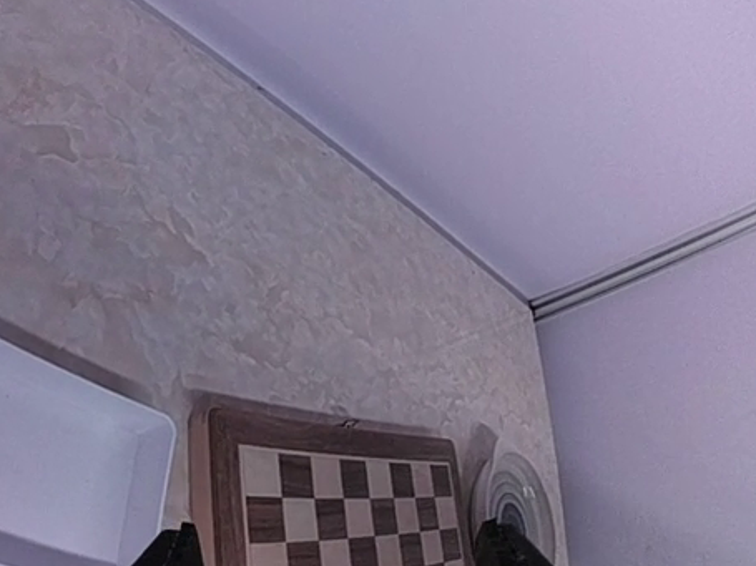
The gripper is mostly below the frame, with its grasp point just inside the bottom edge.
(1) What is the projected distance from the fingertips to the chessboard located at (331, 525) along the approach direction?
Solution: 20.0 centimetres
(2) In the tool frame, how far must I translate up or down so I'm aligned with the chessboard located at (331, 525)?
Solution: 24.3 centimetres down
